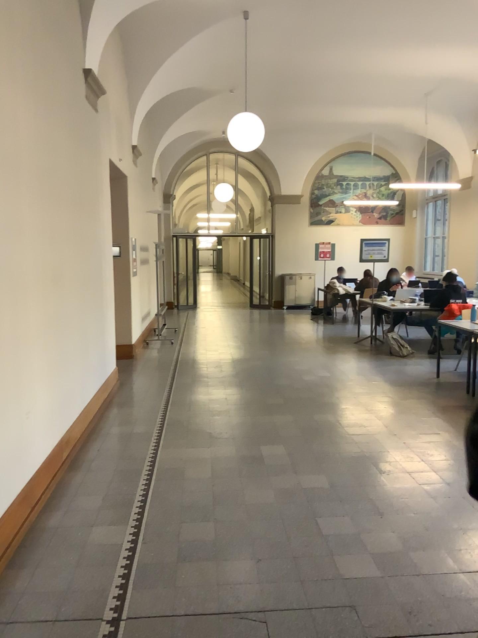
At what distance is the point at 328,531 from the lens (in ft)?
9.70

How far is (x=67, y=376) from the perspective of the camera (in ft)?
13.1

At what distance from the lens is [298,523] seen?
3.04 metres

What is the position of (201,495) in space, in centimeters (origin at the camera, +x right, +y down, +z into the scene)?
(-23, 118, 339)

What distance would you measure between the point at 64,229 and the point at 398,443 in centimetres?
310

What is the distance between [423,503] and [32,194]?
3.05 m

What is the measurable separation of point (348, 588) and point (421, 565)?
17.1 inches

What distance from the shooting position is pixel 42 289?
337cm

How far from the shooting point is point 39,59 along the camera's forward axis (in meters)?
3.43

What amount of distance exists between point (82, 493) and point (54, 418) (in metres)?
0.55

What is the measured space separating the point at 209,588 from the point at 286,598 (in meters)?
0.36

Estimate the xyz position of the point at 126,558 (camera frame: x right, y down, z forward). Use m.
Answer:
(-0.57, 1.25, 2.69)

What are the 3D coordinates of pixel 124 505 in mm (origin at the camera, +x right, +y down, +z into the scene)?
(-699, 1194, 3258)

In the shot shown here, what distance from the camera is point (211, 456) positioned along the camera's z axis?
13.3ft

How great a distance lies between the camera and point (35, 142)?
3264 millimetres

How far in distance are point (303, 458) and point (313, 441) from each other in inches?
14.8

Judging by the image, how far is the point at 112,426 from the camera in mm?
4738

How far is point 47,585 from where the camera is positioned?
96.9 inches
